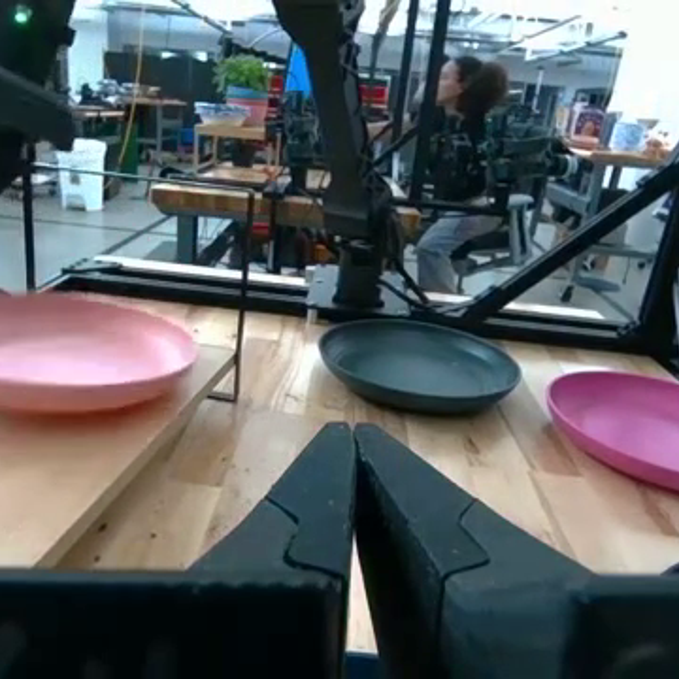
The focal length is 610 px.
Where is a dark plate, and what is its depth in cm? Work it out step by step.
Pixel: (417, 366)
Edge pixels: (322, 350), (515, 385)
Apparent size = √((515 − 322)² + (385 − 350)²) = 196 px
Actual size ≈ 18.8 cm
Distance from the camera = focal length × actual size ÷ apparent size = 610 × 18.8 ÷ 196 = 58.5 cm
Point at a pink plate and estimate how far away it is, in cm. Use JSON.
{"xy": [672, 434], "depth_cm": 54.8}
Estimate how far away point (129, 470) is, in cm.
35.5
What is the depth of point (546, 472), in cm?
47.2
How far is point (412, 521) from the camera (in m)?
0.07
